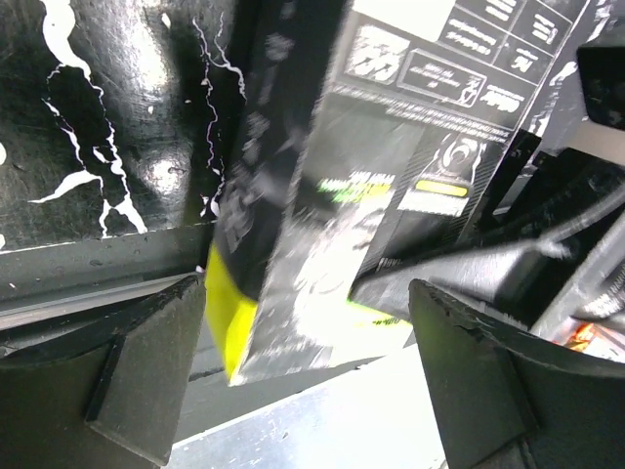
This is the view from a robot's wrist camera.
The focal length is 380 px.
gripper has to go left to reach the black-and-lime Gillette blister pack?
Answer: No.
